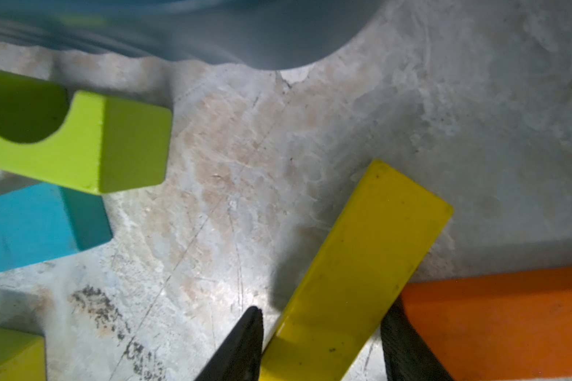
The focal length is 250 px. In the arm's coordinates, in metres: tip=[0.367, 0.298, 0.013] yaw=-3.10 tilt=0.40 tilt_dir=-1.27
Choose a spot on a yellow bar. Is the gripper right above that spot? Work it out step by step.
Yellow bar: at (361, 264)
Spot straight below the gripper: (315, 319)
Error right in the picture ≈ 0.017 m
Error up in the picture ≈ 0.023 m
Picture right, in the arm's axes = (cos(yaw), sin(yaw)) = (cos(-3.10), sin(-3.10)) = (-0.999, -0.042)
Picture up, in the arm's axes = (-sin(yaw), cos(yaw)) = (0.042, -0.999)
Move = error right × picture right + error up × picture up = 0.017 × (-0.999, -0.042) + 0.023 × (0.042, -0.999) = (-0.016, -0.024) m
Goal = tip + move = (0.367, 0.298) + (-0.016, -0.024) = (0.351, 0.274) m
Distance to move = √((-0.016)² + (-0.024)²) = 0.029 m
Lined up (within 0.02 m)? 0.029 ≥ 0.02, so no
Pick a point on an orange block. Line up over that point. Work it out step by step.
Orange block: at (528, 322)
Spot straight below the gripper: (315, 319)
Error right in the picture ≈ 0.071 m
Error up in the picture ≈ 0.008 m
Picture right, in the arm's axes = (cos(yaw), sin(yaw)) = (cos(-3.10), sin(-3.10)) = (-0.999, -0.042)
Picture up, in the arm's axes = (-sin(yaw), cos(yaw)) = (0.042, -0.999)
Move = error right × picture right + error up × picture up = 0.071 × (-0.999, -0.042) + 0.008 × (0.042, -0.999) = (-0.071, -0.011) m
Goal = tip + move = (0.367, 0.298) + (-0.071, -0.011) = (0.296, 0.287) m
Distance to move = √((-0.071)² + (-0.011)²) = 0.072 m
Lined up to begin with (within 0.02 m)? 0.072 ≥ 0.02, so no
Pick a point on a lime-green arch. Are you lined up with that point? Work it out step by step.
Lime-green arch: at (67, 140)
Spot straight below the gripper: (315, 319)
Error right in the picture ≈ -0.076 m
Error up in the picture ≈ 0.062 m
Picture right, in the arm's axes = (cos(yaw), sin(yaw)) = (cos(-3.10), sin(-3.10)) = (-0.999, -0.042)
Picture up, in the arm's axes = (-sin(yaw), cos(yaw)) = (0.042, -0.999)
Move = error right × picture right + error up × picture up = -0.076 × (-0.999, -0.042) + 0.062 × (0.042, -0.999) = (0.079, -0.059) m
Goal = tip + move = (0.367, 0.298) + (0.079, -0.059) = (0.446, 0.239) m
Distance to move = √(0.079² + (-0.059)²) = 0.099 m
Lined up (within 0.02 m)? 0.099 ≥ 0.02, so no
